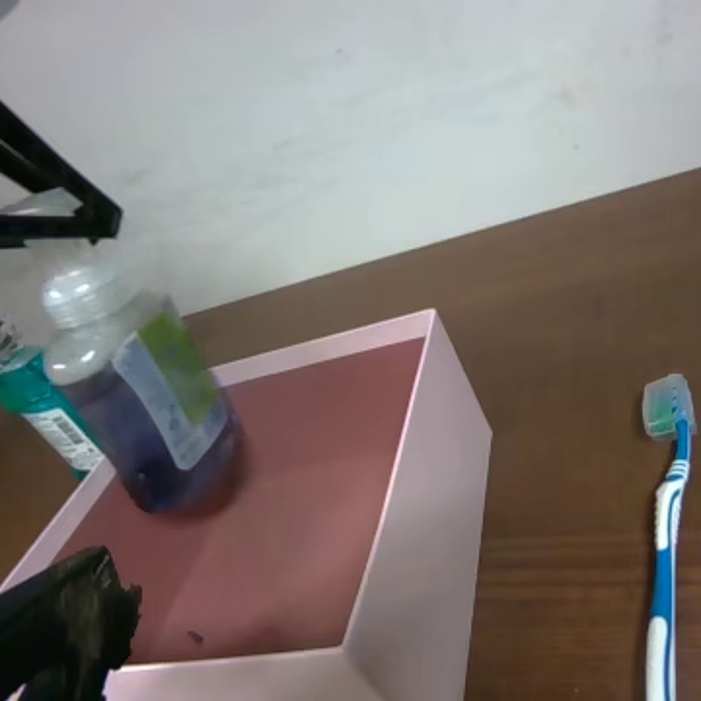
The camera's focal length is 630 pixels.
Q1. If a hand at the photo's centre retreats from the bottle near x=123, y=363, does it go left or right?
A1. right

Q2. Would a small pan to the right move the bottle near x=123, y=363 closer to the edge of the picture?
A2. yes

